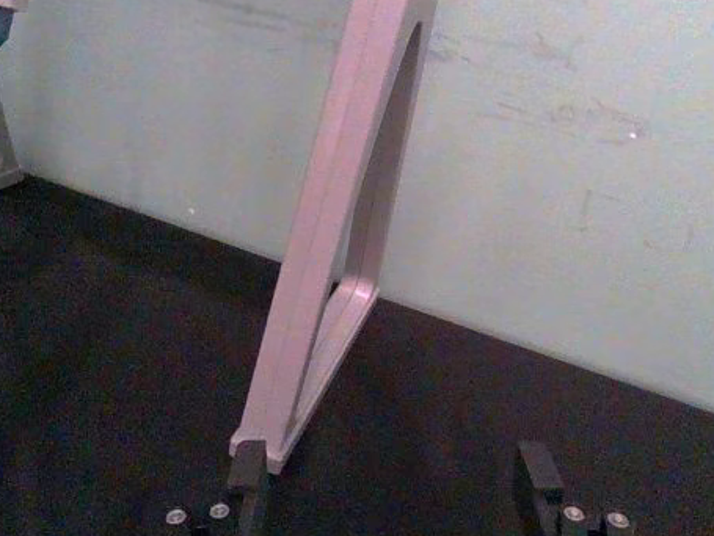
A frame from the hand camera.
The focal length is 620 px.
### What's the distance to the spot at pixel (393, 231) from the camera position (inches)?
Somewhere near 16.0 in.

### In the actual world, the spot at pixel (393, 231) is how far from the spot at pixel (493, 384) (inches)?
~4.6 in

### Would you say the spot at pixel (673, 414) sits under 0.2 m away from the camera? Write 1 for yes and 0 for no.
0

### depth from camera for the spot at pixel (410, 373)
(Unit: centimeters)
Close to 36.2 cm.

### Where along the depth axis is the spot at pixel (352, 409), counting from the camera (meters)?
About 0.329 m.

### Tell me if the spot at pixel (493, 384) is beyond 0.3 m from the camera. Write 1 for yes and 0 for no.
1

